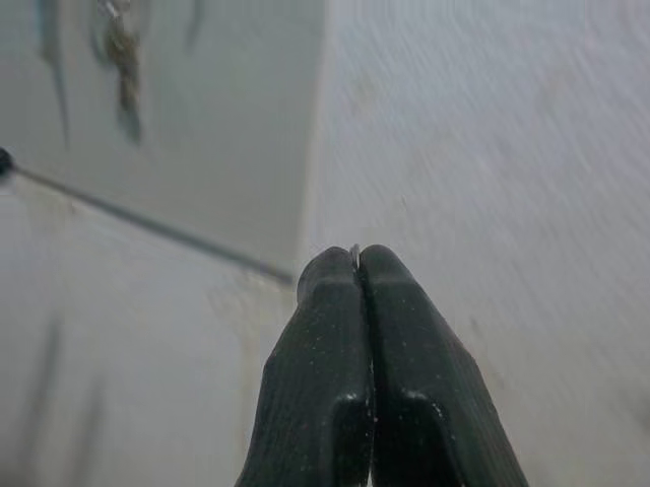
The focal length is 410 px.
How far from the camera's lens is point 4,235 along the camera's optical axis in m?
0.39

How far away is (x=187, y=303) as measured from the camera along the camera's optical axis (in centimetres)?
28.7

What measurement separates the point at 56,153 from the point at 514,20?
308 mm

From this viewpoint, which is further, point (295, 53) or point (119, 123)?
point (119, 123)

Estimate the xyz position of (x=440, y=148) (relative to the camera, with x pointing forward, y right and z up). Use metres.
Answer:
(0.170, 0.048, 0.038)

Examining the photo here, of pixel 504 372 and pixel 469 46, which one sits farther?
pixel 504 372

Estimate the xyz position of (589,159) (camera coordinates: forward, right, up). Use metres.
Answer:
(0.148, 0.097, 0.029)

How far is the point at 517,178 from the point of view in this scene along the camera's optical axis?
0.16 meters

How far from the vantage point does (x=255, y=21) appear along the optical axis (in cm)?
18.8

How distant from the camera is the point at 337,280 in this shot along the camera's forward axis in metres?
0.08

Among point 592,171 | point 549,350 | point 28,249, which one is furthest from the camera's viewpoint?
point 28,249

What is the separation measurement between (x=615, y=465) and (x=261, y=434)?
0.653 ft

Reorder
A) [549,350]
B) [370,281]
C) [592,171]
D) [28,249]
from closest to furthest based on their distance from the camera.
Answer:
[370,281], [592,171], [549,350], [28,249]

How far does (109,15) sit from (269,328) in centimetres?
20.3

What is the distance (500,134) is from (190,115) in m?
0.16

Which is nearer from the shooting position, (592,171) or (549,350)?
(592,171)

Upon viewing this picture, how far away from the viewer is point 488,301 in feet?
0.60

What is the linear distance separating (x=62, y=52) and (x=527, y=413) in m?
0.34

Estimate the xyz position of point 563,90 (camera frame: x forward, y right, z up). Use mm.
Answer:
(145, 85, 53)

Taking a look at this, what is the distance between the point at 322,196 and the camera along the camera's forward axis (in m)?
0.20

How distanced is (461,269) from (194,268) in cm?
17.1

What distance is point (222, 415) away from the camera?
1.021 feet

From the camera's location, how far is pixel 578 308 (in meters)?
0.17
